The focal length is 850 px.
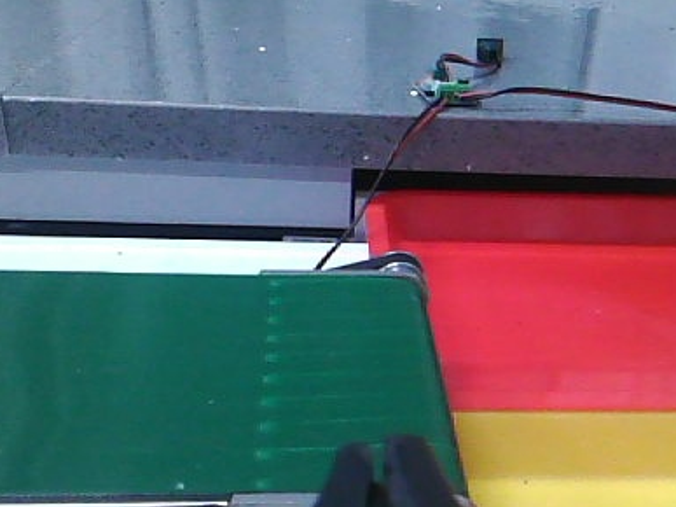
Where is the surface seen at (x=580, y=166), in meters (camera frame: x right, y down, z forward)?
(0.162, -0.058, 0.564)

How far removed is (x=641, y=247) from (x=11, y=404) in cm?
44.0

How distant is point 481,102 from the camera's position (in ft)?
1.892

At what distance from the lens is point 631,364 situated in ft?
1.517

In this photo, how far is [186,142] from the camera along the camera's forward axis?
0.564 m

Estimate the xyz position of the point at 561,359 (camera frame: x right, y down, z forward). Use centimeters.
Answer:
(12.4, 5.8, 46.6)

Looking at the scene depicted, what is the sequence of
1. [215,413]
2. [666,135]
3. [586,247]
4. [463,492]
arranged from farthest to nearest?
[586,247] → [666,135] → [215,413] → [463,492]

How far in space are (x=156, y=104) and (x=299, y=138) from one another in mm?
93

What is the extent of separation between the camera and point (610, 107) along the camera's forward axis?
574mm

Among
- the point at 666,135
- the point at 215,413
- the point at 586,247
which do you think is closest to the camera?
the point at 215,413

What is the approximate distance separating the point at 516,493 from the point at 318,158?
27.7cm

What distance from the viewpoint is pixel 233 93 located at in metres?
0.583

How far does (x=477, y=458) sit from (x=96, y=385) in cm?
16.6

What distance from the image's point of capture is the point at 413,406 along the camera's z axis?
1.026 ft

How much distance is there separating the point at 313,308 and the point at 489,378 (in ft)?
0.401

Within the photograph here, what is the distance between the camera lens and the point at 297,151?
56.6 cm

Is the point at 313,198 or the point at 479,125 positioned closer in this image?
the point at 479,125

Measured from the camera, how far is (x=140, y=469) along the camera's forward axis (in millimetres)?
281

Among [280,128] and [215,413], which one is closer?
[215,413]

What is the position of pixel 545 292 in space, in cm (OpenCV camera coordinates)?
(13.2, 2.5, 53.7)

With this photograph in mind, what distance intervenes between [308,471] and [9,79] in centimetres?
41.5

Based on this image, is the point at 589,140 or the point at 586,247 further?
the point at 586,247

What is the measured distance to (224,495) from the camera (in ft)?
0.888
